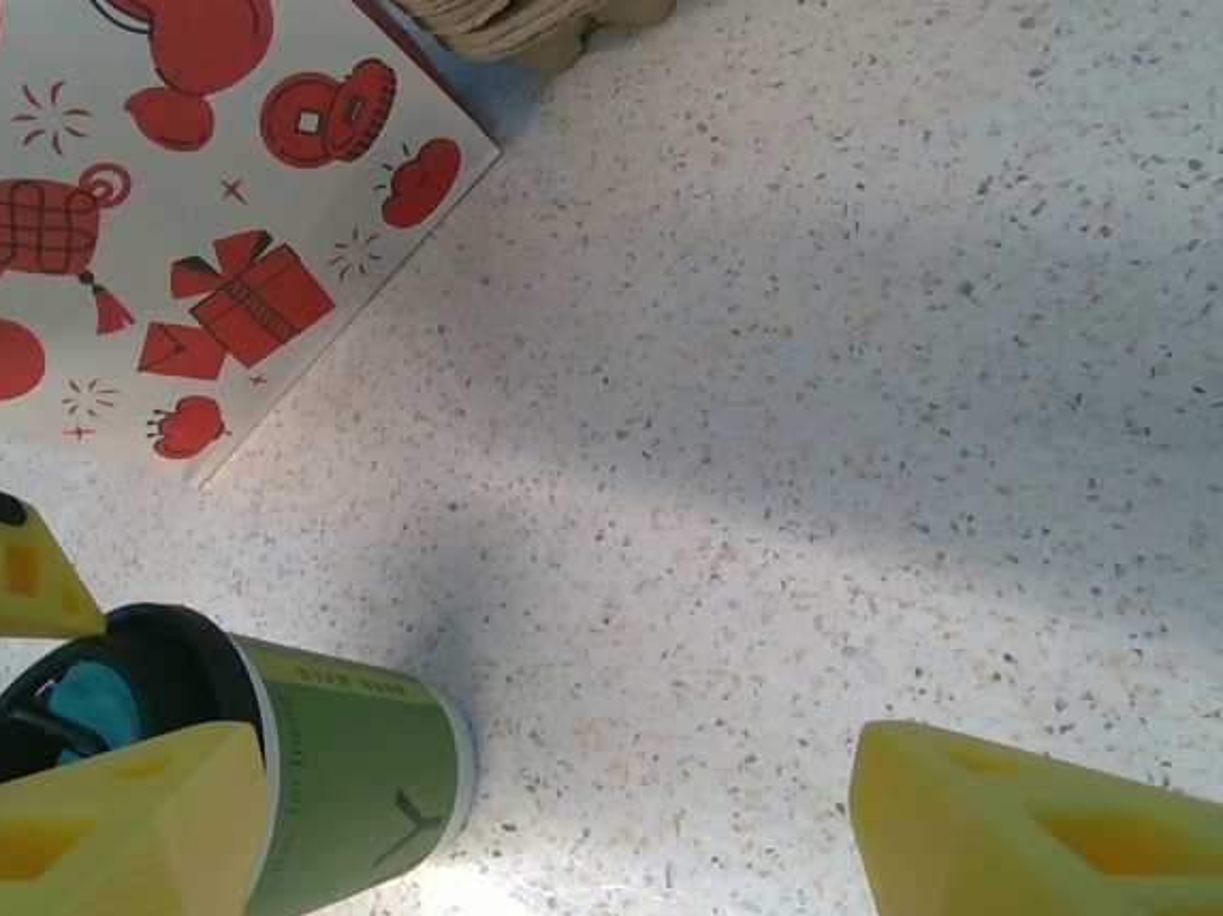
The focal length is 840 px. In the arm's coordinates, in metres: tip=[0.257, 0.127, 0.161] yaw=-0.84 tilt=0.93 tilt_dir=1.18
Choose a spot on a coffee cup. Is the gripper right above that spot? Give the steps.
Coffee cup: pixel (338, 786)
Going straight down, the gripper lands at: (852, 753)
Offset right in the image ≈ -0.107 m
Offset up in the image ≈ -0.007 m
Image right, in the arm's axes = (cos(yaw), sin(yaw)) = (cos(-0.84), sin(-0.84)) = (0.667, -0.745)
Image up, in the arm's axes = (-sin(yaw), cos(yaw)) = (0.745, 0.667)
Move = offset right * image right + offset up * image up = -0.107 * (0.667, -0.745) + (-0.007) * (0.745, 0.667) = (-0.077, 0.075) m
Goal = tip + move = (0.257, 0.127) + (-0.077, 0.075) = (0.180, 0.202) m
Length of the move = sqrt((-0.077)^2 + 0.075^2) = 0.107 m
Lined up (within 0.02 m)? 0.107 >= 0.02, so no
